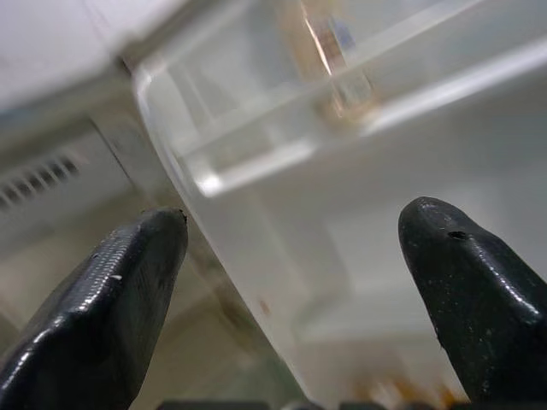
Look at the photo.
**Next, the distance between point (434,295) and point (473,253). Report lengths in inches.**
0.8 inches

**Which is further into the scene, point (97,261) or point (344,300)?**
point (344,300)

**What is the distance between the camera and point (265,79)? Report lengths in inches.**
11.6 inches

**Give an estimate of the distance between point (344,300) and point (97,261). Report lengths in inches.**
14.2 inches

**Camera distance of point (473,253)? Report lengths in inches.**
2.7 inches

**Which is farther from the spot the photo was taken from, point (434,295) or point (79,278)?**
point (434,295)

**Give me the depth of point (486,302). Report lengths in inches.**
2.6 inches

